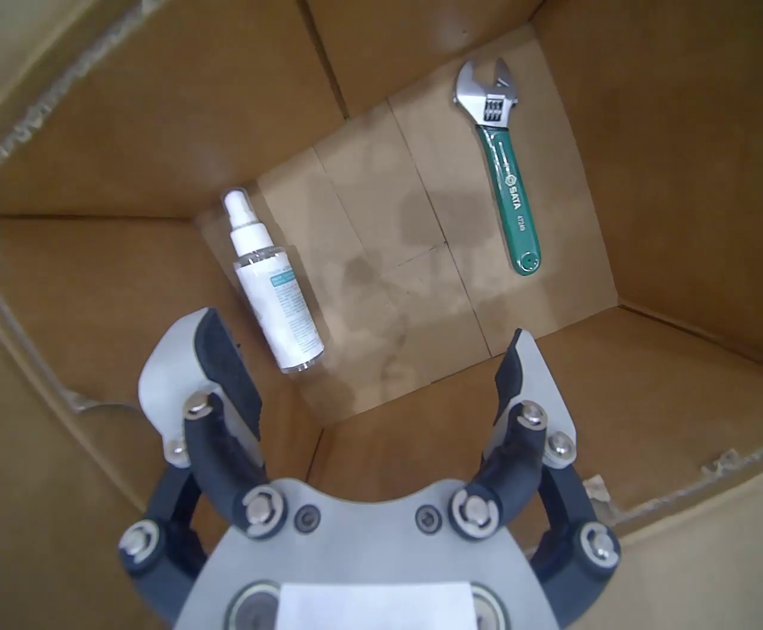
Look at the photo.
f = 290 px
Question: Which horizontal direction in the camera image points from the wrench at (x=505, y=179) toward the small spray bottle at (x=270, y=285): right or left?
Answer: Left.

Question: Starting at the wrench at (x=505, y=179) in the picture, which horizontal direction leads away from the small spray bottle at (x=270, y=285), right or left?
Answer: Right.

